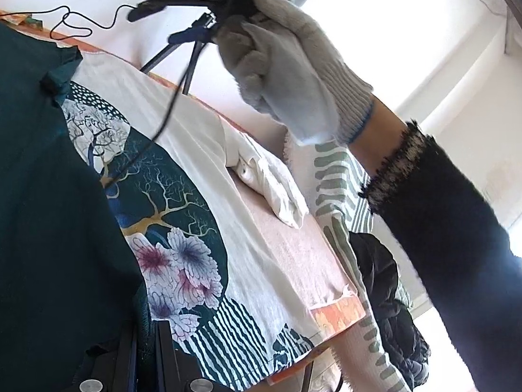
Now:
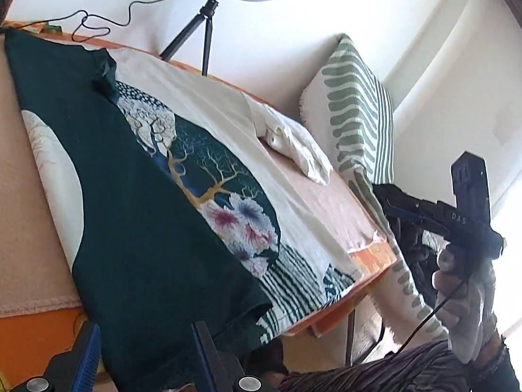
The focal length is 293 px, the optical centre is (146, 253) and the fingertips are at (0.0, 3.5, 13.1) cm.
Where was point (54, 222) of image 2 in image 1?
out of view
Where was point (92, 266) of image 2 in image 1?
out of view
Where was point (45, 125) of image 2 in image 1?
out of view
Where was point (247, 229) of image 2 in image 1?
[181, 276]
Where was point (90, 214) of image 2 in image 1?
out of view
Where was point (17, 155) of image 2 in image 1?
out of view
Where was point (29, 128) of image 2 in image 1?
out of view
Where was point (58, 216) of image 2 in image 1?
out of view
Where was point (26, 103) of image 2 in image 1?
out of view
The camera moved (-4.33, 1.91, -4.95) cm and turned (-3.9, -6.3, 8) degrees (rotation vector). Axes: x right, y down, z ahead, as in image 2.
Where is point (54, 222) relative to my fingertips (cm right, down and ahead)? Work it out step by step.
In image 1: out of view, so can't triangulate
Depth by eye ≈ 18.0 cm
Right of the camera ≈ -5.9 cm
Down from the camera ≈ -1.9 cm
Offset = (right, down, depth) − fingertips = (-5.9, -1.9, 18.0) − (0.0, 3.5, 13.1) = (-5.9, -5.4, 4.9) cm
If I closed now, would that point be between the fingertips? no
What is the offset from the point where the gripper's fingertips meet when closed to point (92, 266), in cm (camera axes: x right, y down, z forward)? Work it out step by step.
In image 1: out of view, so can't triangulate
Depth by eye ≈ 16.9 cm
Right of the camera = (x − centre x) × depth / focal length = (92 − 146) × 16.9 / 293 = -3.1 cm
Down from the camera = (y − centre y) × depth / focal length = (266 − 253) × 16.9 / 293 = 0.7 cm
Offset = (right, down, depth) − fingertips = (-3.1, 0.7, 16.9) − (0.0, 3.5, 13.1) = (-3.1, -2.8, 3.8) cm
If I closed now, would that point be between the fingertips? no
